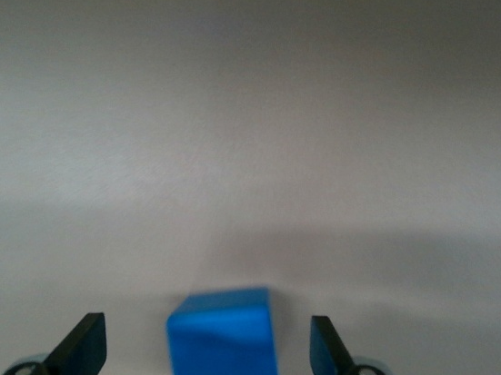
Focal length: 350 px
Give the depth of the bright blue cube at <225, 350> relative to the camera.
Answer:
7 inches
